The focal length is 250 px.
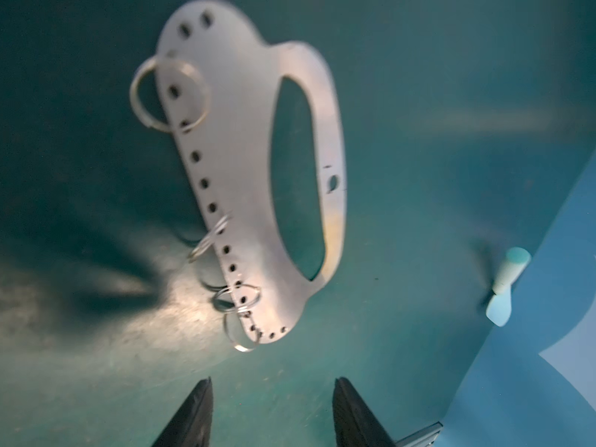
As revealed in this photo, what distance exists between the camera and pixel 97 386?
3.59 inches

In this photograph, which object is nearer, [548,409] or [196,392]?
[196,392]

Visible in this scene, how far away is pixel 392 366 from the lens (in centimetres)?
28.9

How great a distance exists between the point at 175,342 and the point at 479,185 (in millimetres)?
302

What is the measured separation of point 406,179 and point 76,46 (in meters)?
0.186

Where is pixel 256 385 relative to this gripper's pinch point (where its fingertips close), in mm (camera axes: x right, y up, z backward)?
(-17, -40, -65)

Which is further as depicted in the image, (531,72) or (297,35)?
(531,72)

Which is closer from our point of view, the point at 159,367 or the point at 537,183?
the point at 159,367

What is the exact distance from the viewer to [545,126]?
336 millimetres

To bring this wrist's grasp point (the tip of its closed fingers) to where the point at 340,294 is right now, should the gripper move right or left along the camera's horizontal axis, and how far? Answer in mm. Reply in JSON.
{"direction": "right", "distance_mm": 41}

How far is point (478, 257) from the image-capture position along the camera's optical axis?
35.0cm

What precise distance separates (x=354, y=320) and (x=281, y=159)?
143mm

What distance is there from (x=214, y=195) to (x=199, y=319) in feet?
0.185

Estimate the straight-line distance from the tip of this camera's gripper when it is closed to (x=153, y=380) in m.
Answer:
0.062

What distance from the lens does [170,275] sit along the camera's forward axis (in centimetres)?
10.0

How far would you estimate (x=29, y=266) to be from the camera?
0.070m

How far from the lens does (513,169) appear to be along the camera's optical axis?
0.321 metres

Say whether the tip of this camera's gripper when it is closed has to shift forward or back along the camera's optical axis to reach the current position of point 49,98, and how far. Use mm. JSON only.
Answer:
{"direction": "back", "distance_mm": 22}

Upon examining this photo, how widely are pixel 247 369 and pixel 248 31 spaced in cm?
15.7

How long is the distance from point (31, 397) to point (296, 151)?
142 millimetres

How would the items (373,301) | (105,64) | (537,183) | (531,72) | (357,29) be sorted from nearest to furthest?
(105,64)
(357,29)
(373,301)
(531,72)
(537,183)

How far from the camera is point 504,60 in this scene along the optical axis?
0.742 ft

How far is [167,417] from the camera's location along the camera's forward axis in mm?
117

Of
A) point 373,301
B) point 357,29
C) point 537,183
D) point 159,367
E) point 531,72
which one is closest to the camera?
point 159,367

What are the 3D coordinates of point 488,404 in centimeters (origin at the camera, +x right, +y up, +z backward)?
(41.2, -36.8, -55.8)

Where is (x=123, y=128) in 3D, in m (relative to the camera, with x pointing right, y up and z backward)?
(-0.057, 0.029, -0.079)

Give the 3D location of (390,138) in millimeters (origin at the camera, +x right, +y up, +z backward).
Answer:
(55, 48, -166)
